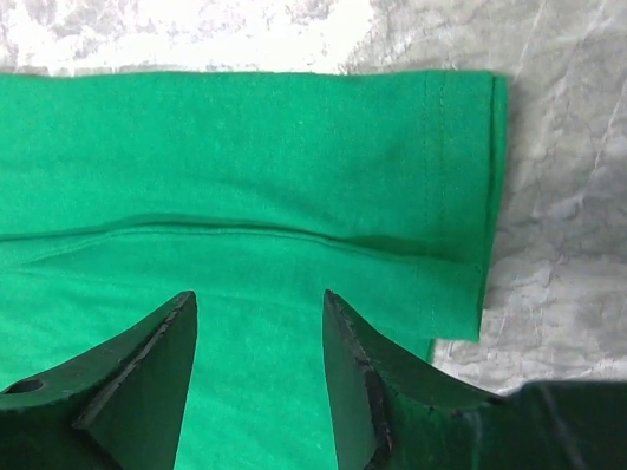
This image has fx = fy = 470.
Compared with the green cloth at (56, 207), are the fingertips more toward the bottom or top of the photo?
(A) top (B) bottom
B
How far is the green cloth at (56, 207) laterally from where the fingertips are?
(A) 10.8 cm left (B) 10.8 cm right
A
